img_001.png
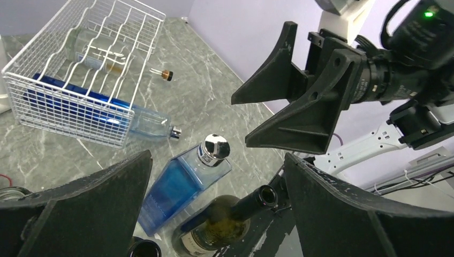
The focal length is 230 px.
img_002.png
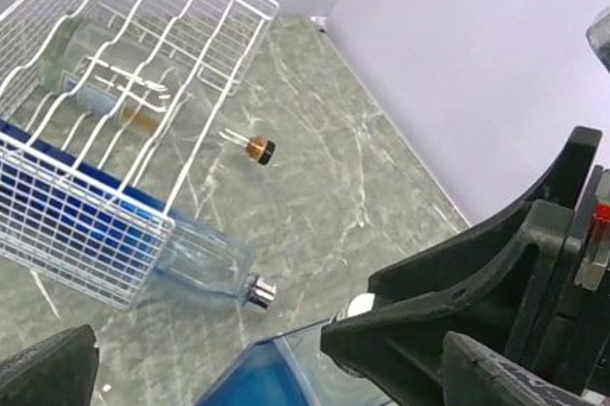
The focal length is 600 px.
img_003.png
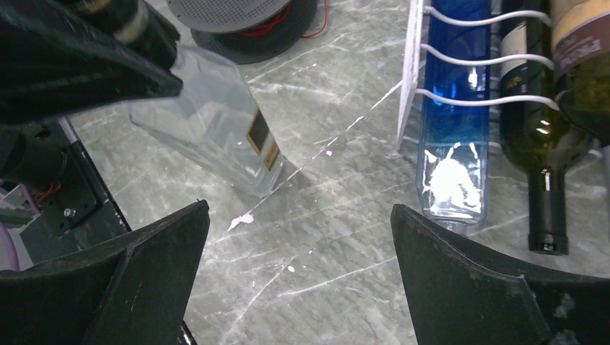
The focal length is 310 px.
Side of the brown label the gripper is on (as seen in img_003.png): left
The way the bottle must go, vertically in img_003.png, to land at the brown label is up.
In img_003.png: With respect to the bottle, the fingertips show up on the left side of the frame.
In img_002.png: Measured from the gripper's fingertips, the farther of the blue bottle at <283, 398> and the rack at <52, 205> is the rack.
